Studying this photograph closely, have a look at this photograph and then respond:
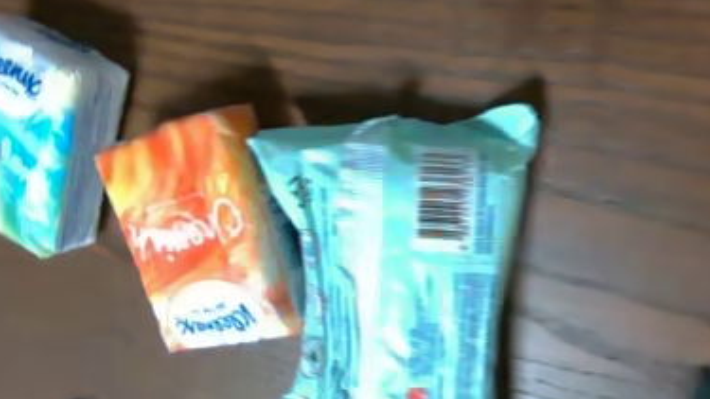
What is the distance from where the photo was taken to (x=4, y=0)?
0.239 meters

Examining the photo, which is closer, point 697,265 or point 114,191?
point 697,265

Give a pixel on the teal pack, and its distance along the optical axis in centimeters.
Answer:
[402, 309], 17.3 centimeters

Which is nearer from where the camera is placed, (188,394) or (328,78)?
(328,78)

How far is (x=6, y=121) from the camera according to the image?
8.32 inches

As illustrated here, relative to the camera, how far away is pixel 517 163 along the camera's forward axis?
6.56 inches

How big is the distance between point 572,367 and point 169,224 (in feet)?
0.441

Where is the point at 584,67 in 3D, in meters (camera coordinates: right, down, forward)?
(0.063, -0.036, 0.165)

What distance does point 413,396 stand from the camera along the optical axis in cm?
17.8

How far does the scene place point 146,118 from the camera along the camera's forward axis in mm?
226

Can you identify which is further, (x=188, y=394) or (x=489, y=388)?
(x=188, y=394)

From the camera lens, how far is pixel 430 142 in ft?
0.545

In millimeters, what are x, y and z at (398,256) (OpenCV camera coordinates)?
(12, 16, 170)

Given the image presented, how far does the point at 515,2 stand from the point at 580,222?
0.212 feet

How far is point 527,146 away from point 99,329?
0.643 feet

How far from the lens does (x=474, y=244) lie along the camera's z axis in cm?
16.8

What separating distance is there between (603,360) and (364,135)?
99 millimetres

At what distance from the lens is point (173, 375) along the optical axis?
9.99 inches
